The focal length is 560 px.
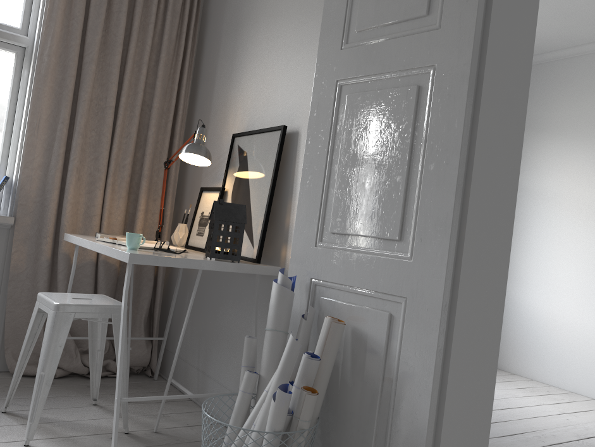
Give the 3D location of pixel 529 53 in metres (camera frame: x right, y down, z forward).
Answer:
(0.74, -0.54, 1.76)

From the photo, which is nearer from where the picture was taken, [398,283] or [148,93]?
[398,283]

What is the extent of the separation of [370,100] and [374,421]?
104cm

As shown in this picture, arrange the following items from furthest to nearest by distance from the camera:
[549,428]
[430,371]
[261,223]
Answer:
[549,428] → [261,223] → [430,371]

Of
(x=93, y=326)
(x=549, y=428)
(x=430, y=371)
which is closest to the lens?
(x=430, y=371)

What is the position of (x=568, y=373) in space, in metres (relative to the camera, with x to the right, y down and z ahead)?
(2.14, 1.18, 4.40)

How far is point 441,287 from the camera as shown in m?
1.61

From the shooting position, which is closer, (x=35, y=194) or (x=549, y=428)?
(x=35, y=194)

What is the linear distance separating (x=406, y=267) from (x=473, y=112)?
51cm

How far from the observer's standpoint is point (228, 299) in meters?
2.78

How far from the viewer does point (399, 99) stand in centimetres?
180

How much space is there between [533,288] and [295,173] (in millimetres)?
3156

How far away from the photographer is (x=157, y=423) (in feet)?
7.96

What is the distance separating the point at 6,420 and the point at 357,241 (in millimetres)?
1672

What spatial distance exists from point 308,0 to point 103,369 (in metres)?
2.26

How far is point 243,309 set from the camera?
2649 mm

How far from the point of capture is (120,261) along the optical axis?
328cm

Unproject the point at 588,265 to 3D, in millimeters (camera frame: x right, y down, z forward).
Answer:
(2286, 330, 4368)

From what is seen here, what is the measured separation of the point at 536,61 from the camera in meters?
4.93

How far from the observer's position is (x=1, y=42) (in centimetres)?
304

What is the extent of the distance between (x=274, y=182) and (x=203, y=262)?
0.51 meters

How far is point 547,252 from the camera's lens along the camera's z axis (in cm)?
467
